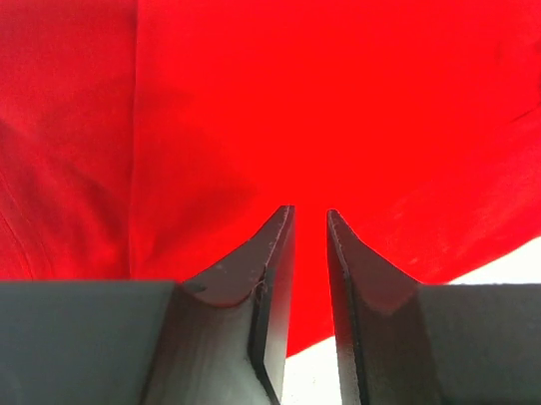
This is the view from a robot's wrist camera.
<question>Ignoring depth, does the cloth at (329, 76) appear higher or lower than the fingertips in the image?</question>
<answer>The cloth at (329, 76) is higher in the image.</answer>
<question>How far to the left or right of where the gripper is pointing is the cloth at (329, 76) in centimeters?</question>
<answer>Best guess: 0.9 cm right.</answer>
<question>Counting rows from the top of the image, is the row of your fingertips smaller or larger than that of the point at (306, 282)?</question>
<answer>The row number is smaller for the fingertips.</answer>
